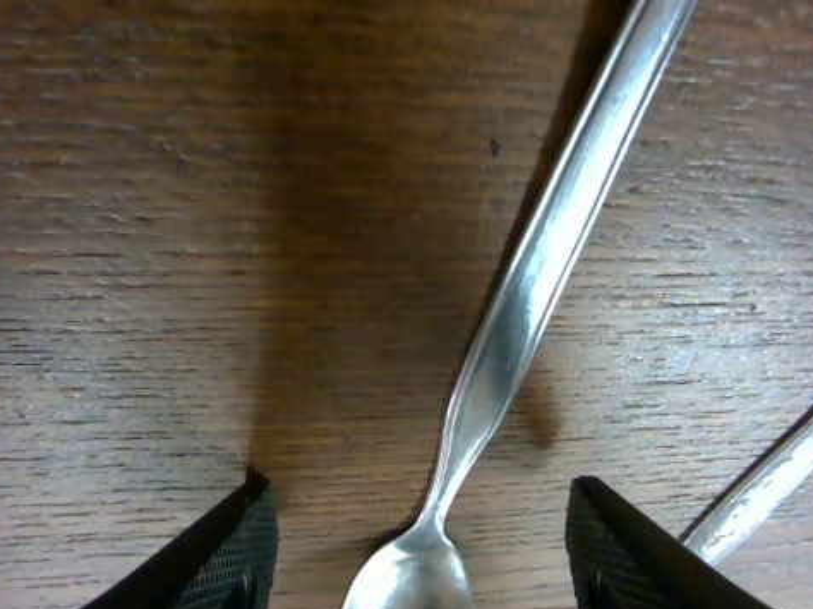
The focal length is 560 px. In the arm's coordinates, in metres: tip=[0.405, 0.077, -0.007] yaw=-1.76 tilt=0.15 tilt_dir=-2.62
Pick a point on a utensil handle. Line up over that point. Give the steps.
Utensil handle: at (750, 503)
Going straight down, the gripper lands at: (418, 482)
Offset right in the picture ≈ 0.068 m
Offset up in the picture ≈ -0.013 m
Picture right, in the arm's axes = (cos(yaw), sin(yaw)) = (cos(-1.76), sin(-1.76)) = (-0.188, -0.982)
Picture up, in the arm's axes = (-sin(yaw), cos(yaw)) = (0.982, -0.188)
Move = offset right · picture right + offset up · picture up = 0.068 · (-0.188, -0.982) + (-0.013) · (0.982, -0.188) = (-0.026, -0.064) m
Target = tip + move = (0.405, 0.077) + (-0.026, -0.064) = (0.379, 0.013) m
Length of the move = √((-0.026)² + (-0.064)²) = 0.069 m
Lined up already (within 0.02 m)? 0.069 ≥ 0.02, so no
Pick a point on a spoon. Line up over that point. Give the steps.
Spoon: at (410, 584)
Going straight down, the gripper lands at: (418, 482)
Offset right in the picture ≈ -0.001 m
Offset up in the picture ≈ -0.025 m
Picture right, in the arm's axes = (cos(yaw), sin(yaw)) = (cos(-1.76), sin(-1.76)) = (-0.188, -0.982)
Picture up, in the arm's axes = (-sin(yaw), cos(yaw)) = (0.982, -0.188)
Move = offset right · picture right + offset up · picture up = -0.001 · (-0.188, -0.982) + (-0.025) · (0.982, -0.188) = (-0.024, 0.006) m
Target = tip + move = (0.405, 0.077) + (-0.024, 0.006) = (0.381, 0.083) m
Length of the move = √((-0.024)² + 0.006²) = 0.025 m
Lined up already (within 0.02 m)? 0.025 ≥ 0.02, so no
